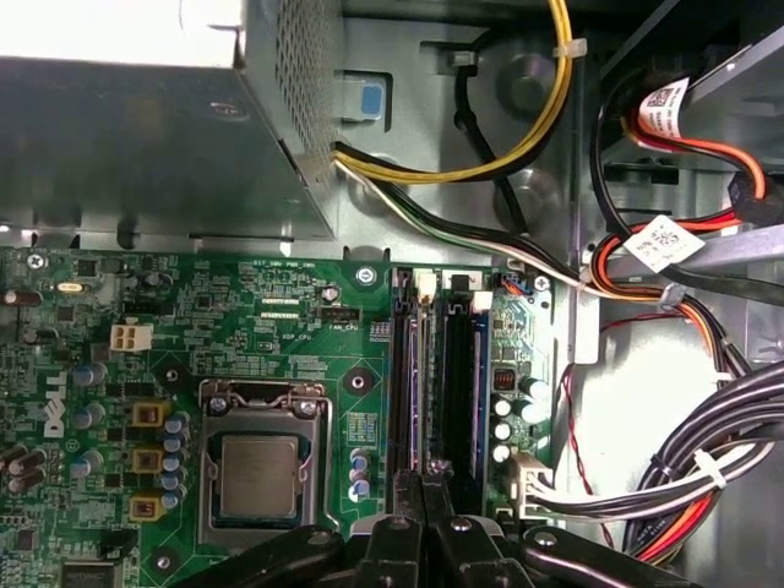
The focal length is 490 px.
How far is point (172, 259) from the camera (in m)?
0.20
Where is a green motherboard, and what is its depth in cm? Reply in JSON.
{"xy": [282, 317], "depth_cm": 19.9}
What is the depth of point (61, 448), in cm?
19.5
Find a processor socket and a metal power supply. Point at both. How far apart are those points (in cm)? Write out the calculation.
Processor socket: at (260, 472), depth ≈ 19.1 cm
Metal power supply: at (123, 135), depth ≈ 8.3 cm
Gap across the image ≈ 9.7 cm
Depth gap = 19.1 − 8.3 = 10.8 cm
Total distance = √(gap across the image² + depth gap²) = √(9.7² + 10.8²) = 14.5 cm
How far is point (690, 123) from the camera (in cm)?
16.0
